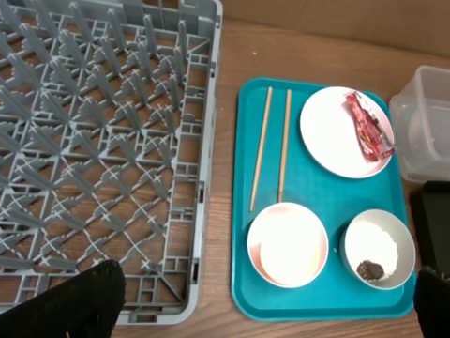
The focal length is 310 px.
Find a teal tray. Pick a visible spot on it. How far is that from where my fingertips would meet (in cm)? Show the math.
Where the fingertips would meet: at (267, 278), depth ~ 9.5 cm
Teal tray: at (336, 297), depth ~ 47.2 cm
Forward = object depth - fingertip depth = 47.2 - 9.5 = 37.7 cm
Right of the fingertips ~ 10.2 cm
Down from the fingertips ~ 16.4 cm
Straight-line distance = sqrt(forward**2 + right**2 + down**2) = sqrt(37.7**2 + 10.2**2 + 16.4**2) = 42.4 cm
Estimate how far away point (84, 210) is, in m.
0.43
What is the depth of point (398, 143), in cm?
59.0
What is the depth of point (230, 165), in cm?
51.2
